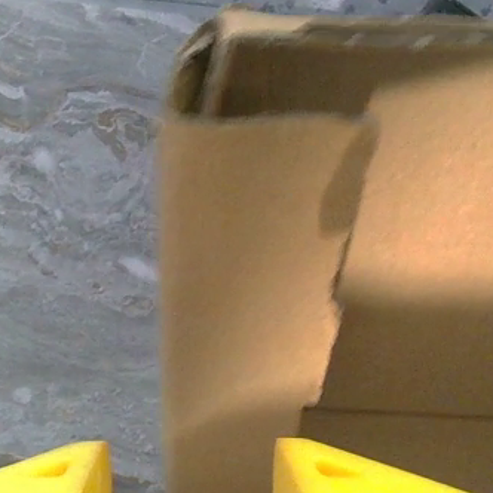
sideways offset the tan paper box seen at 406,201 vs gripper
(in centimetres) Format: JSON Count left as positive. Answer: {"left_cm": -5.3}
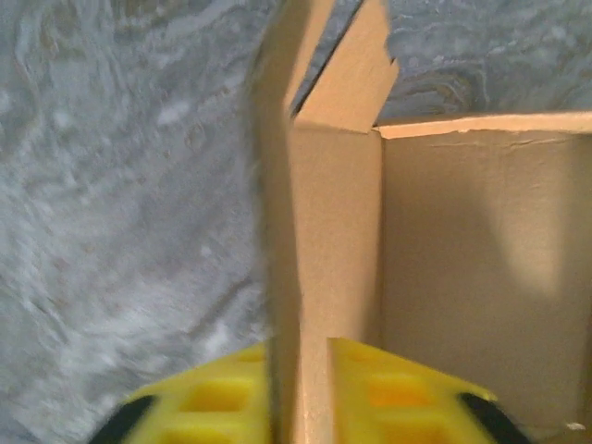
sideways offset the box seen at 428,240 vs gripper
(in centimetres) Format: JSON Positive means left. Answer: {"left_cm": -8.6}
